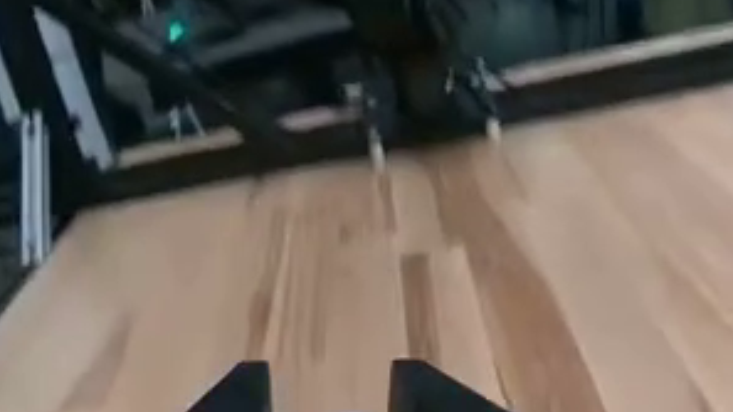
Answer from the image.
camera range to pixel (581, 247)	534 mm
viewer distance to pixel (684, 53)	822 mm
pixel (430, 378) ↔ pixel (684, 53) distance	798 mm
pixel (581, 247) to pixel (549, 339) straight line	107 mm
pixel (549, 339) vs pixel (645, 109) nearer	pixel (549, 339)
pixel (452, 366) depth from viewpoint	436 mm
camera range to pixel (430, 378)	99 mm
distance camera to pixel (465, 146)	747 mm
